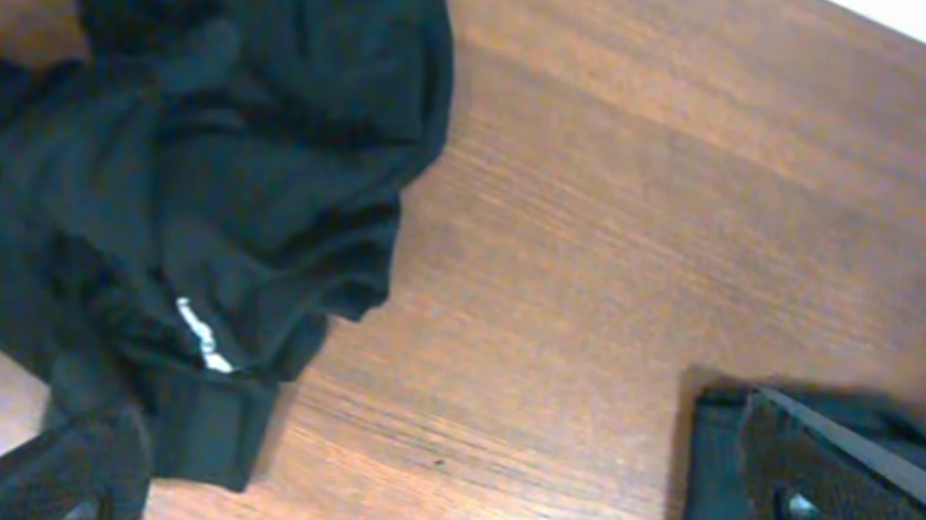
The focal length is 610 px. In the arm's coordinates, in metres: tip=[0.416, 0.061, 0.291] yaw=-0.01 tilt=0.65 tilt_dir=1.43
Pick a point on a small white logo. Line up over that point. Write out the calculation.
Small white logo: at (202, 336)
Going straight down, the gripper lands at: (399, 347)
Error right in the image ≈ -0.107 m
Error up in the image ≈ 0.007 m
Image right, in the arm's axes = (cos(yaw), sin(yaw)) = (cos(-0.01), sin(-0.01)) = (1.000, -0.010)
Image up, in the arm's axes = (-sin(yaw), cos(yaw)) = (0.010, 1.000)
Move = error right × image right + error up × image up = -0.107 × (1.000, -0.010) + 0.007 × (0.010, 1.000) = (-0.107, 0.008) m
Target = tip + move = (0.416, 0.061) + (-0.107, 0.008) = (0.309, 0.069) m
Length of the move = √((-0.107)² + 0.008²) = 0.107 m
Lined up before moving (within 0.02 m)? 0.107 ≥ 0.02, so no
